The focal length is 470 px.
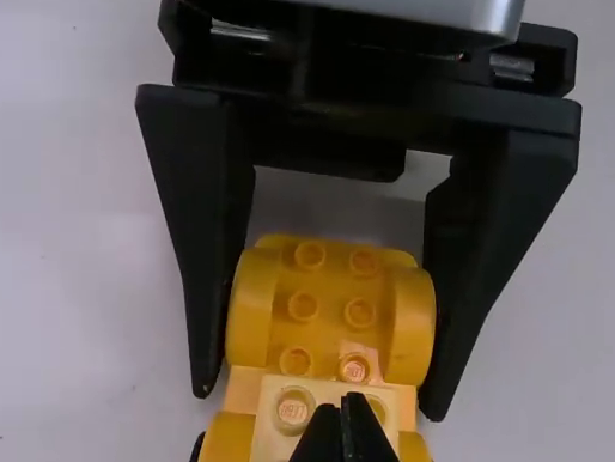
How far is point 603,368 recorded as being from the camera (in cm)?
15.1

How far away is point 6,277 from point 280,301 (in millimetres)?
94

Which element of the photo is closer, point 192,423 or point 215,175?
point 215,175

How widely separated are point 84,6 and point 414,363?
0.676 ft

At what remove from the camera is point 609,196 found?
187 mm

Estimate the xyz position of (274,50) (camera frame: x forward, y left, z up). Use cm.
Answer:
(11.0, 0.7, 4.1)

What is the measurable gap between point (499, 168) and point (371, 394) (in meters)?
0.06

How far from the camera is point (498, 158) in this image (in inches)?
4.13

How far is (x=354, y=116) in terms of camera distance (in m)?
0.11

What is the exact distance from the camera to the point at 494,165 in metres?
0.11

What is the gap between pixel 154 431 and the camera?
132 mm

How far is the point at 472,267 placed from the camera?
11.2 cm

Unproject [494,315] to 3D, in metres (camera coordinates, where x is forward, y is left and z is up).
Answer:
(0.157, -0.065, -0.029)

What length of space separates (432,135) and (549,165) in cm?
3.1

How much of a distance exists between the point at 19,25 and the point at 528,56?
0.20 metres

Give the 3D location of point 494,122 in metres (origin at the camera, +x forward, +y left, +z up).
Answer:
(0.103, -0.042, 0.024)

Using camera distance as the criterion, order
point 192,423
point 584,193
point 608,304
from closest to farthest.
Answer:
point 192,423, point 608,304, point 584,193

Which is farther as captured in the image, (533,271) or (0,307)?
(533,271)

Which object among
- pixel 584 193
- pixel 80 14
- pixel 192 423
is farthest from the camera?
pixel 80 14

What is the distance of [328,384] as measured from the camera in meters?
0.10

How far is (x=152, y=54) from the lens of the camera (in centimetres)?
20.4

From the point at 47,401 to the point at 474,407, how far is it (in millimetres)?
127

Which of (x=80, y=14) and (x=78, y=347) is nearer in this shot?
(x=78, y=347)
